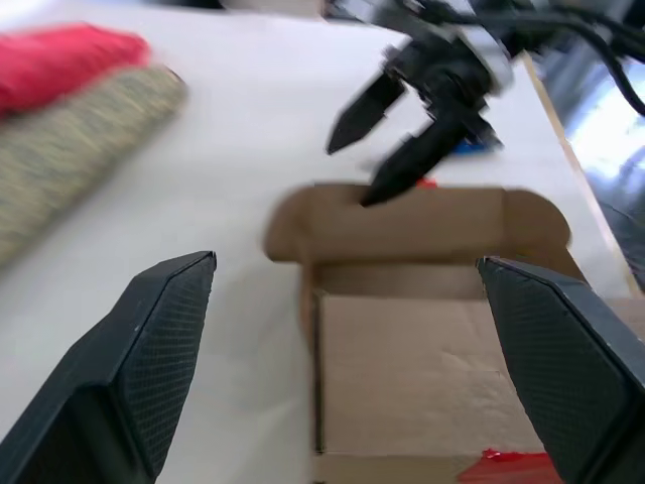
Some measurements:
1. Quick one: depth of pixel [185, 325]?
A. 8.1 cm
B. 12.5 cm
C. 19.1 cm
D. 5.3 cm
A
2. Distance of pixel [563, 364] from the lens?
A. 4.8 cm
B. 2.4 cm
C. 3.4 cm
D. 6.8 cm
D
3. Check if pixel [38, 51] is closer to camera than pixel [174, 351].
A. No
B. Yes
A
4. Based on this photo, what's the distance between pixel [131, 408] and pixel [198, 258]?
A. 2.5 cm
B. 3.8 cm
B
5. Distance of pixel [131, 408] from the lens?
A. 12.4 cm
B. 6.0 cm
C. 1.4 cm
D. 2.9 cm
B
6. Please report the distance between the lens and pixel [198, 258].
A. 17.9 cm
B. 9.1 cm
B
7. Depth reading at pixel [134, 334]?
A. 6.2 cm
B. 11.0 cm
A
